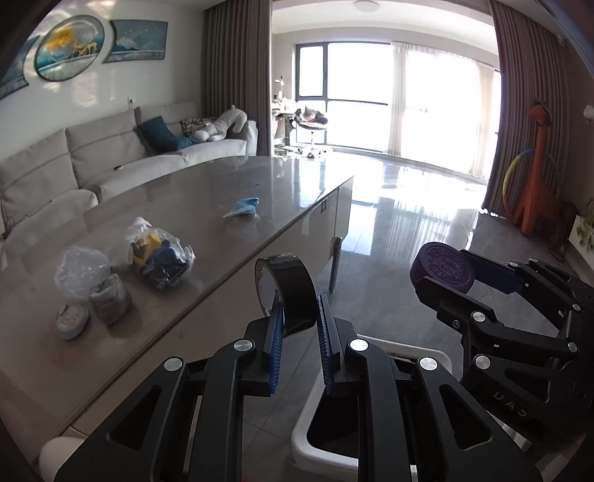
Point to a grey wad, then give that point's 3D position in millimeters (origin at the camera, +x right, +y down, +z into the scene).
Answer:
(111, 303), at (-193, 58, 173)

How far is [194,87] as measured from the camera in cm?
202.6

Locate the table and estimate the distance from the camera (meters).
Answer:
[208, 193], 0.527 meters

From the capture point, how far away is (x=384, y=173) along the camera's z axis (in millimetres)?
2524

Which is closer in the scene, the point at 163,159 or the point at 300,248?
the point at 300,248

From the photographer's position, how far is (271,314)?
0.327ft

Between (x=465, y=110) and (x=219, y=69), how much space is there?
3.49 m

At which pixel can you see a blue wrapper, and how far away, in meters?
[243,206], 0.392 meters

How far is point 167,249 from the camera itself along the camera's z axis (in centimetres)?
23.6

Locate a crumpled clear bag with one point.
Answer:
(80, 272)

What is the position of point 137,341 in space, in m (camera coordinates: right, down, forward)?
(-0.156, 0.092, 0.170)

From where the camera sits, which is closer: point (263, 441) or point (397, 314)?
point (263, 441)

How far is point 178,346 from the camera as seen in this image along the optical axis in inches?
8.31

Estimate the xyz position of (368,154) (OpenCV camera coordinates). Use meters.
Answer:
(1.196, -1.574, 3.517)

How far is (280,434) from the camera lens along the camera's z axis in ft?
1.29

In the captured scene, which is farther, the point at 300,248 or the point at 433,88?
the point at 433,88

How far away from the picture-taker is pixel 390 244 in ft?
3.66

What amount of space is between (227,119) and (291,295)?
2.26 meters

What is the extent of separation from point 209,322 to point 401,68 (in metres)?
4.00

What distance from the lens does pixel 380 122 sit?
3193 mm

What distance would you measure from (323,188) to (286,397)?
0.53m
